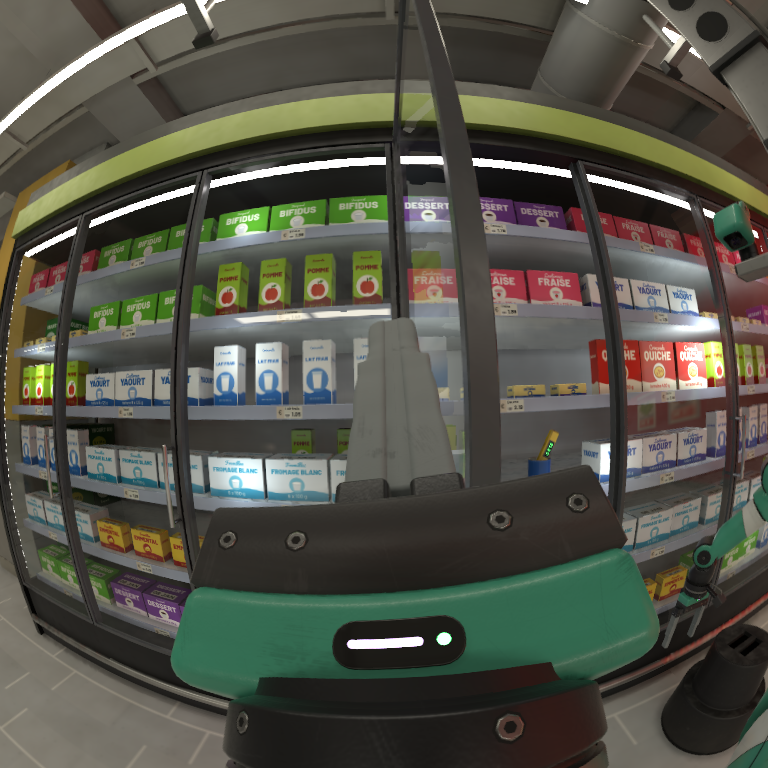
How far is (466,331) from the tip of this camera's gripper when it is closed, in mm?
74

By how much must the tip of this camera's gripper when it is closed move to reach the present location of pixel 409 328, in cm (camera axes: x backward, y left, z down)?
(1.7, -0.7, -0.1)

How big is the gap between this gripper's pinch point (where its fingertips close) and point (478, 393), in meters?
0.082

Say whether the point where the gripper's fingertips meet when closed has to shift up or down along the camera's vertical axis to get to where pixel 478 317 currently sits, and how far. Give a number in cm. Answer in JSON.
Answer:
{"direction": "up", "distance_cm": 2.0}

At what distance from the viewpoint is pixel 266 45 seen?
51.20 inches

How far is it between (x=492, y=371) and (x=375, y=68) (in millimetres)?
2495

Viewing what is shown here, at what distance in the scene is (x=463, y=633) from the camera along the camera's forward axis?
0.126 ft

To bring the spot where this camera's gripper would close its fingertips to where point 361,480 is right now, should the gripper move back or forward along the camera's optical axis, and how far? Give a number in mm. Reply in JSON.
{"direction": "back", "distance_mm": 88}

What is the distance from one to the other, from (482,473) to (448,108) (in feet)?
0.990

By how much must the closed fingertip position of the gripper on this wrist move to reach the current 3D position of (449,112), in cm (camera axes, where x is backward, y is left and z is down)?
(-6.6, -5.3, -21.3)

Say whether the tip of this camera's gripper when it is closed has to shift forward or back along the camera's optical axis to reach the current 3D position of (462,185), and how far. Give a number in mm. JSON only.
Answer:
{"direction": "forward", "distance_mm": 61}

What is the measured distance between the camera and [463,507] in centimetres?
5.9

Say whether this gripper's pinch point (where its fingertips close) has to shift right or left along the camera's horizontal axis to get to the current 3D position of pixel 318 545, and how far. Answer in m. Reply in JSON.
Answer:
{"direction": "left", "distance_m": 0.016}

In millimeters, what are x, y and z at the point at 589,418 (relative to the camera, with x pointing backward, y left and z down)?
(-1653, -1123, 188)

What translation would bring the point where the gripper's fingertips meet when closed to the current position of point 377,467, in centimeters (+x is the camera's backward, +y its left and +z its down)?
(8.3, 0.6, 4.4)

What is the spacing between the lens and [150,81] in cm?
124.8

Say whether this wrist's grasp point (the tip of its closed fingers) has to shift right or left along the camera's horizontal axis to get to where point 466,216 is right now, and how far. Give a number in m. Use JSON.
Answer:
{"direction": "right", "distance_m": 0.055}

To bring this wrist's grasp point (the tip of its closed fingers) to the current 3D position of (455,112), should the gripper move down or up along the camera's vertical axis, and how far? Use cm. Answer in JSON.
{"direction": "up", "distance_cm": 21.4}

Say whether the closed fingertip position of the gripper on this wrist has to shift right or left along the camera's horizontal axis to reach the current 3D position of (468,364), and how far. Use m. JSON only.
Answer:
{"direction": "right", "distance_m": 0.050}
